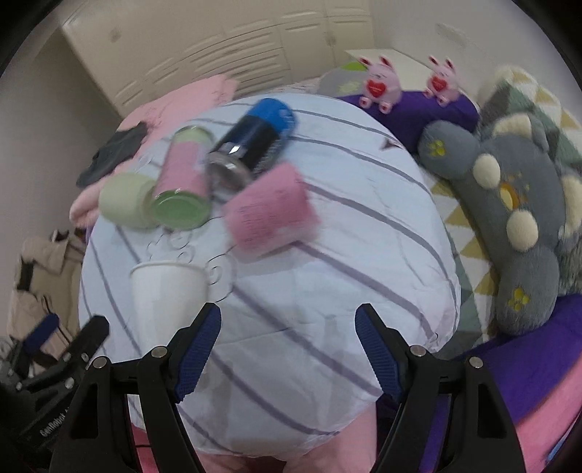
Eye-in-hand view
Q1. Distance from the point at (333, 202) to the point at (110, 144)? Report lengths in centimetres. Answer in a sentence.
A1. The distance of the point at (110, 144) from the point at (333, 202) is about 122.2 centimetres.

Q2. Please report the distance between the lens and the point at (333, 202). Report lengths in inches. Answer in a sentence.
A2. The distance from the camera to the point at (333, 202) is 8.3 inches.

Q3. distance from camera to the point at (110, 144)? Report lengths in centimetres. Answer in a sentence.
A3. In this image, the depth of the point at (110, 144) is roughly 79.0 centimetres.

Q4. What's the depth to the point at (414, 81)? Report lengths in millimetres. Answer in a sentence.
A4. The distance between the lens and the point at (414, 81) is 714 millimetres.

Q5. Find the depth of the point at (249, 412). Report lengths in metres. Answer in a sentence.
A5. The distance between the lens and the point at (249, 412) is 0.143 metres.

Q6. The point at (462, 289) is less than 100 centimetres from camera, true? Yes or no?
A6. Yes.

